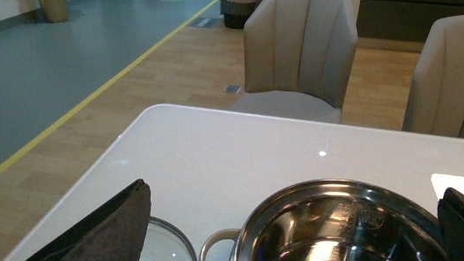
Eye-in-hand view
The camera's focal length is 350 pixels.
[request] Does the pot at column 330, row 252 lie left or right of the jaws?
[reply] Right.
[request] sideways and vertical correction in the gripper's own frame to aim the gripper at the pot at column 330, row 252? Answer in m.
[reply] Right by 0.077 metres and down by 0.285 metres.
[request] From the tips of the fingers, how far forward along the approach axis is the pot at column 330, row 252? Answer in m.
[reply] 0.213 metres.
